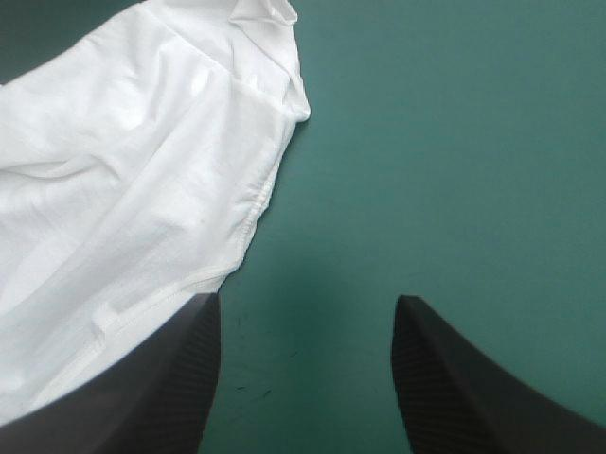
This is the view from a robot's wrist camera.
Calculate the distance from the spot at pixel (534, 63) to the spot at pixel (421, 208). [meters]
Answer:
about 0.147 meters
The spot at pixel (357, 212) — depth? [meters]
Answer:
about 0.353 meters
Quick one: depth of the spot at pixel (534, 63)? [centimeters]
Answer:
about 37.1 centimeters
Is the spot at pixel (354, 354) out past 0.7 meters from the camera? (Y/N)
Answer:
N
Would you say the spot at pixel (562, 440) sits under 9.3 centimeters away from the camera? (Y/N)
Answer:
Y
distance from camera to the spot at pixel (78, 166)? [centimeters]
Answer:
about 34.9 centimeters
